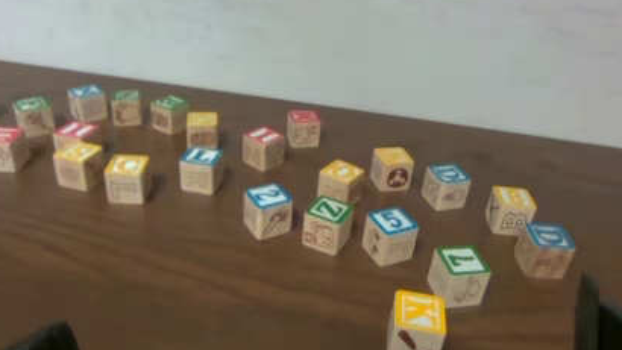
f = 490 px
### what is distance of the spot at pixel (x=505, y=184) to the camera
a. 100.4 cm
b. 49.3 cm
b. 49.3 cm

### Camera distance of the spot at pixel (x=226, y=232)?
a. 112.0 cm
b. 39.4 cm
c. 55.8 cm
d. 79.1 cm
b. 39.4 cm

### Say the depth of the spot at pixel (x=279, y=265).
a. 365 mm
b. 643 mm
a. 365 mm

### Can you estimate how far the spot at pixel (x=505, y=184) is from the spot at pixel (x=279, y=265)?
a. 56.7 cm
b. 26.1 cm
b. 26.1 cm

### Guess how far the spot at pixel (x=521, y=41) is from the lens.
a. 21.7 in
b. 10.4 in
a. 21.7 in

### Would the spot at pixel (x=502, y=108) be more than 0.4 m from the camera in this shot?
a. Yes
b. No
a. Yes

